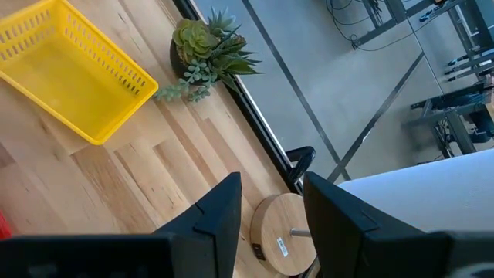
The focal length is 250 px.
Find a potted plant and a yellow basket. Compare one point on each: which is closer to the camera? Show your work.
Potted plant: pixel (208, 56), depth ≈ 38.1 cm
Yellow basket: pixel (64, 65), depth ≈ 33.0 cm
Comparison: 33.0 < 38.1
Closer to the camera: yellow basket
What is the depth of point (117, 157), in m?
0.34
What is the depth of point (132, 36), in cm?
40.0
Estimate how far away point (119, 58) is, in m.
0.33
